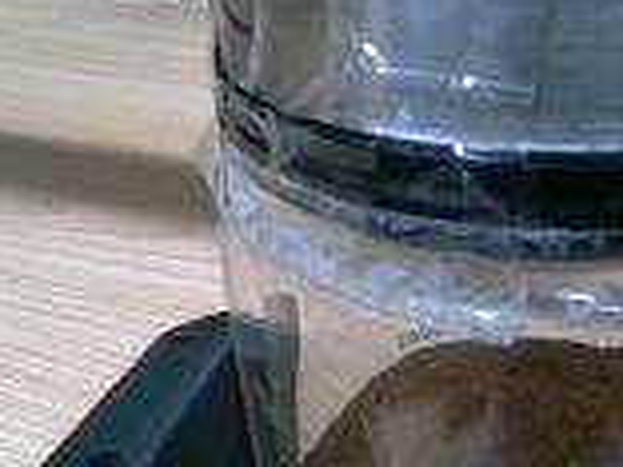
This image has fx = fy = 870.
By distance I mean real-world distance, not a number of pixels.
The spot at x=481, y=373 lies at a distance from the spot at x=5, y=433 of about 193 millimeters.
Going straight from the spot at x=533, y=445 to the spot at x=389, y=317 covers 14 millimeters.
distance from the spot at x=33, y=181 to the spot at x=357, y=457 is roughly 317 millimeters
The spot at x=533, y=445 has a depth from the camera of 60 millimeters.
Of the spot at x=357, y=457 and the spot at x=5, y=433, the camera is farther from the spot at x=5, y=433.
The spot at x=121, y=193 is at a depth of 346 millimeters.
Of the spot at x=481, y=373 and the spot at x=33, y=181, the one with the larger depth is the spot at x=33, y=181.
